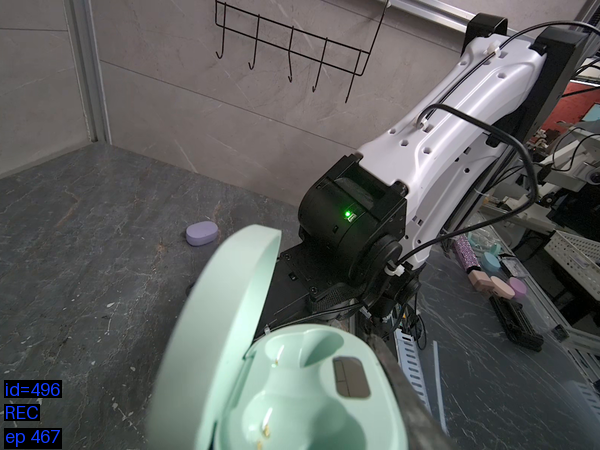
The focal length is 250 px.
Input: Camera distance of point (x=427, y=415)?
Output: ~2.5 inches
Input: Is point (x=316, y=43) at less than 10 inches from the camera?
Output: no
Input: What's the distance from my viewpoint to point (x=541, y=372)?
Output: ~18.8 inches
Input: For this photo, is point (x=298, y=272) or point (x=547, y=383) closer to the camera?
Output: point (x=298, y=272)
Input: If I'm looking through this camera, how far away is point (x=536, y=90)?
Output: ~8.7 inches
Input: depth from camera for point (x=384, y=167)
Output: ~7.8 inches
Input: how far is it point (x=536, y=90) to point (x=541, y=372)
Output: ~20.8 inches
